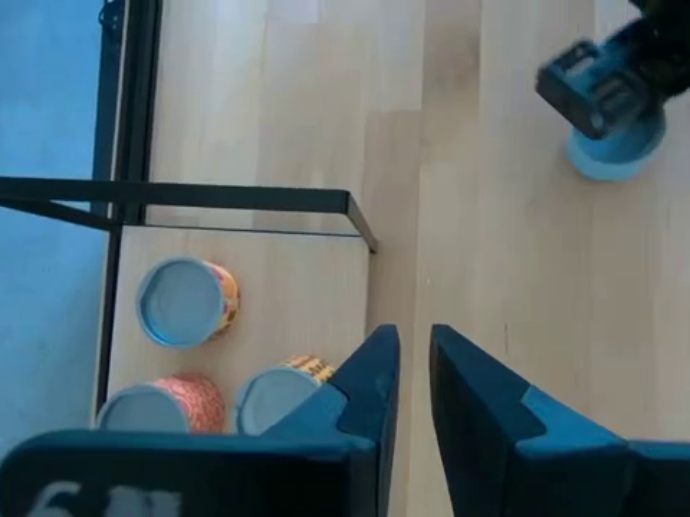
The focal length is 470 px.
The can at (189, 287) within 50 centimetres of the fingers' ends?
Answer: Yes.
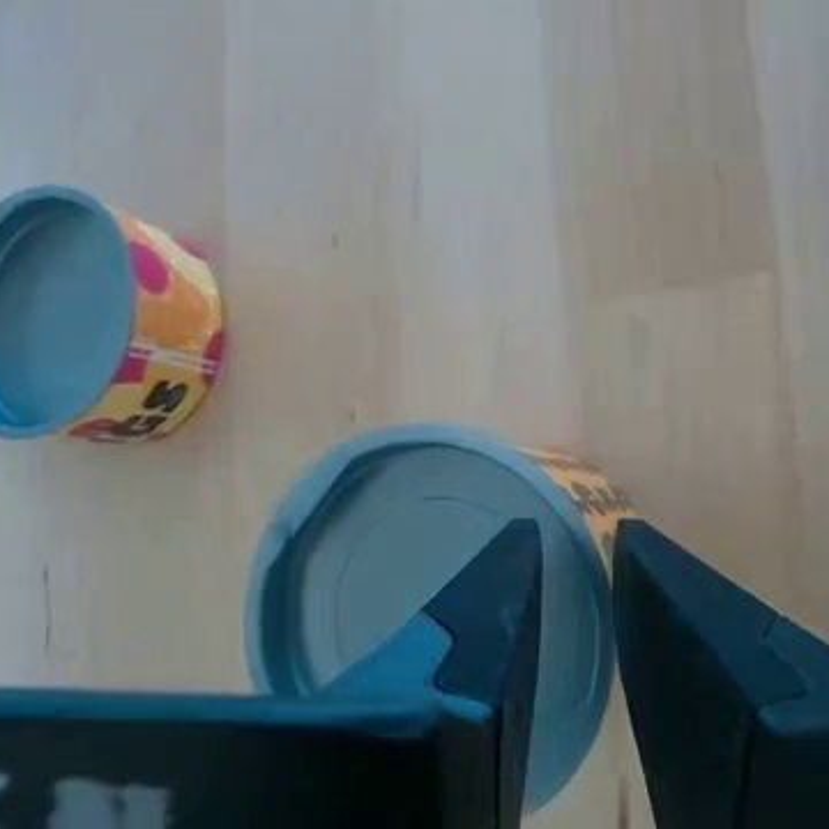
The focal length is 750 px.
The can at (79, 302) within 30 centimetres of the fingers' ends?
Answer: Yes.
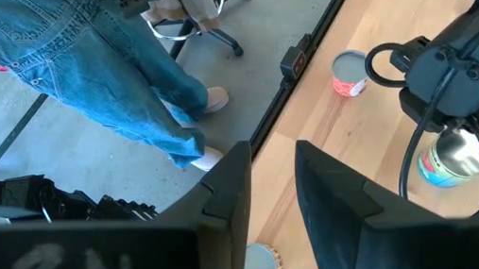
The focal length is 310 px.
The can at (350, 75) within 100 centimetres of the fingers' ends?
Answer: Yes.
